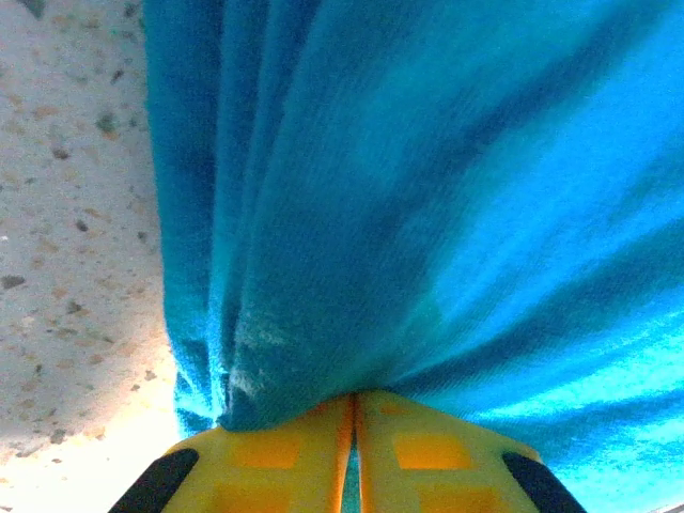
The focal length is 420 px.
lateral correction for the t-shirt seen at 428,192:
Right by 0.014 metres.
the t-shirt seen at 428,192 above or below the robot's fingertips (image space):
Above.
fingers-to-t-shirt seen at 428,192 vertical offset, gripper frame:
Up by 0.049 metres.
